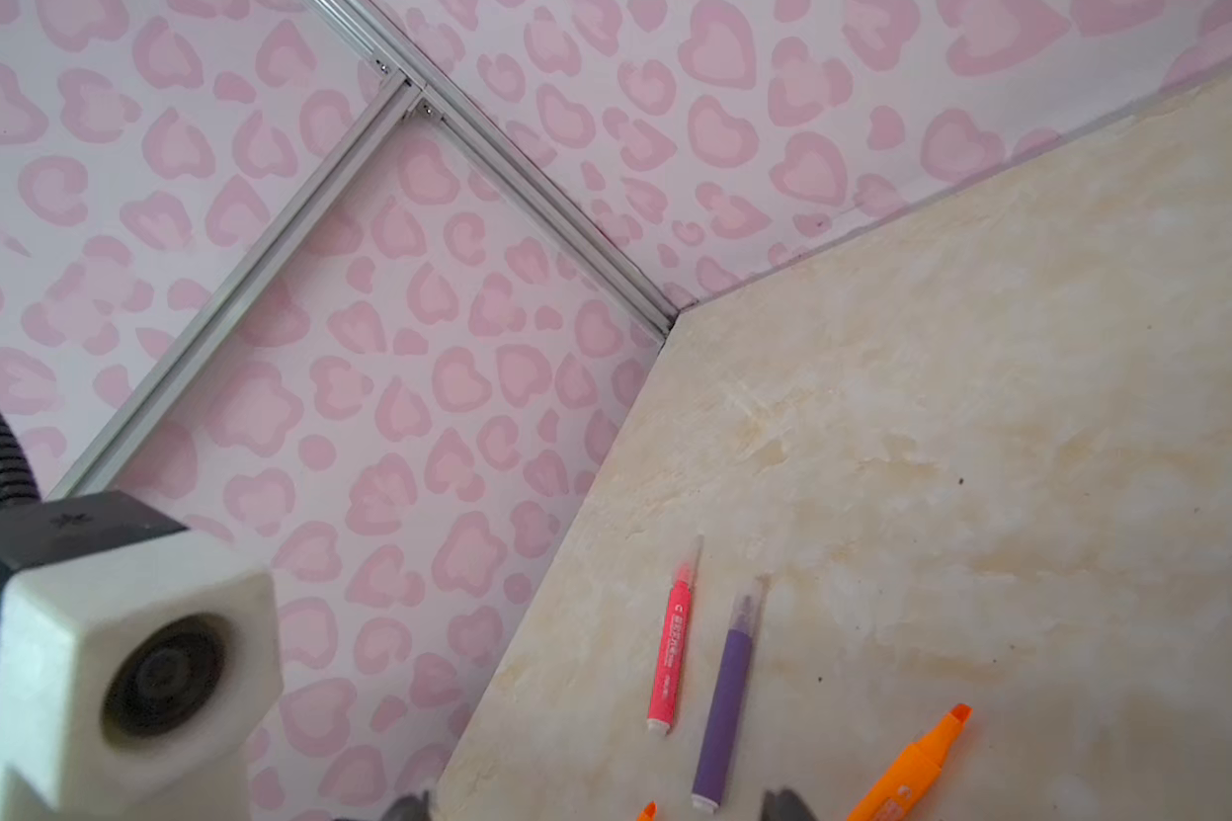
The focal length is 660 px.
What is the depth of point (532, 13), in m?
0.621
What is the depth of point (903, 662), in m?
0.324
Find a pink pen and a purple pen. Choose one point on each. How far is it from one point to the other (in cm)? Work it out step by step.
Pink pen: pixel (663, 706), depth ≈ 42.5 cm
Purple pen: pixel (735, 665), depth ≈ 39.6 cm
Gap in the image plane ≈ 5.2 cm
Depth gap = 42.5 − 39.6 = 2.9 cm
Total distance = √(gap in the image plane² + depth gap²) = √(5.2² + 2.9²) = 6.0 cm
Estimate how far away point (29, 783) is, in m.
0.098
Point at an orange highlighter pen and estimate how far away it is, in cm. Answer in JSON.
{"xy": [913, 773], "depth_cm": 27.9}
